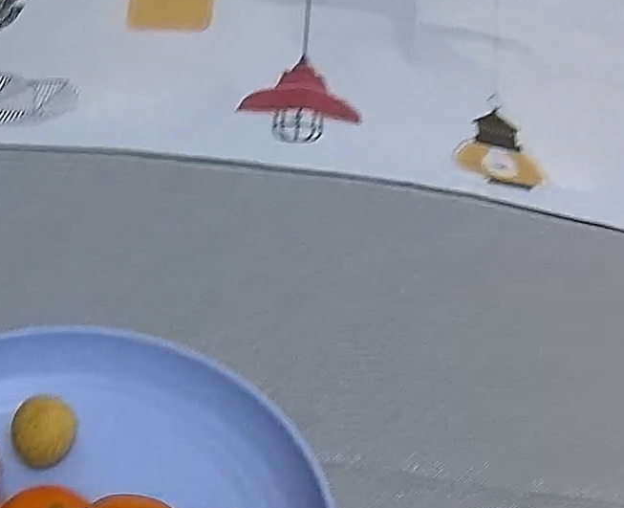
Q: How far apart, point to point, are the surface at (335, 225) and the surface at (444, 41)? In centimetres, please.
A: They're about 19 centimetres apart.
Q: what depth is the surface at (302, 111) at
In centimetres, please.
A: About 48 centimetres from the camera.
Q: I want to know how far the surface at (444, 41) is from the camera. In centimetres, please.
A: Close to 51 centimetres.
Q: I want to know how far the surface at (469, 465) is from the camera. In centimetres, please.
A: Close to 29 centimetres.
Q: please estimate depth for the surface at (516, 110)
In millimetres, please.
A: Maybe 504 millimetres.
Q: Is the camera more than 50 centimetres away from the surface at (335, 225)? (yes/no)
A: No.
